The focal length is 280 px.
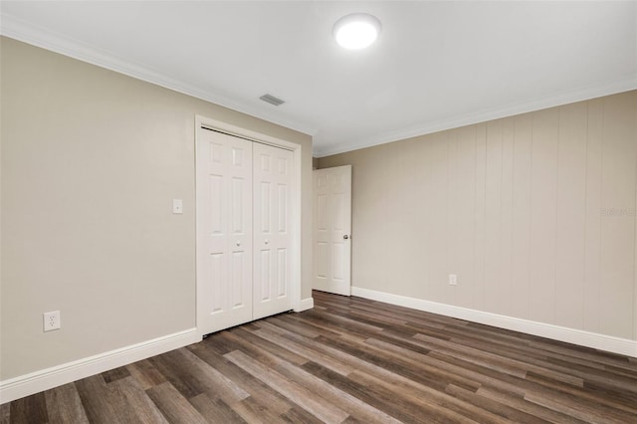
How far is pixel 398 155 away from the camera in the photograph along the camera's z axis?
3.99 meters

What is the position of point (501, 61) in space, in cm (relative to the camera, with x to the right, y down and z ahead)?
(143, -118, 219)

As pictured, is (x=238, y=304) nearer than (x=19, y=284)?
No

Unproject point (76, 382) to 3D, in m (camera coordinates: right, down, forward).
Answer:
(-1.71, 1.21, 1.98)

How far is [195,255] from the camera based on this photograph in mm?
2670

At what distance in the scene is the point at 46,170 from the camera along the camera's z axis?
6.33 ft

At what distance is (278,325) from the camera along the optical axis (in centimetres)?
311

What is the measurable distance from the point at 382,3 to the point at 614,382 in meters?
3.04

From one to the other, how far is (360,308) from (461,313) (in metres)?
1.22

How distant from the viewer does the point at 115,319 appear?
2193mm

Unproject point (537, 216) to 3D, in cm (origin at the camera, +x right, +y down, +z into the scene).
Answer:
(227, 5, 290)

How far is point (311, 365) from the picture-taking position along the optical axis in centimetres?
223

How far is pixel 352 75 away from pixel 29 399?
3280mm

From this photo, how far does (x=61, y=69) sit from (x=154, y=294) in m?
1.82

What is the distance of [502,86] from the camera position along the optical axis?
259cm

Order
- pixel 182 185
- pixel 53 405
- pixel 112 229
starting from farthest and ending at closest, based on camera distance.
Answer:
pixel 182 185 > pixel 112 229 > pixel 53 405

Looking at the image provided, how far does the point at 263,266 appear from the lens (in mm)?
3330

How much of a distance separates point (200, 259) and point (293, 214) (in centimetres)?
131

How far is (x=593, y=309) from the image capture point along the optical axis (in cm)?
260

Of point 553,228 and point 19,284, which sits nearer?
point 19,284

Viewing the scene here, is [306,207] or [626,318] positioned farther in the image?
[306,207]

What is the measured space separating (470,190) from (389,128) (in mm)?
1313

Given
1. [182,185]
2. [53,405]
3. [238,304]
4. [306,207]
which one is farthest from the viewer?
[306,207]
